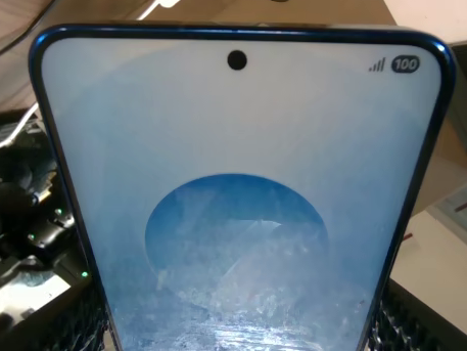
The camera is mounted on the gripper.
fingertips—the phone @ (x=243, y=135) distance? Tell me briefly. 5.2 centimetres in a straight line.
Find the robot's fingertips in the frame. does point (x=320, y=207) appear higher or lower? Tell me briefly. In the frame, point (x=320, y=207) appears higher than the robot's fingertips.
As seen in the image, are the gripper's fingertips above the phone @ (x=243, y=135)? No.
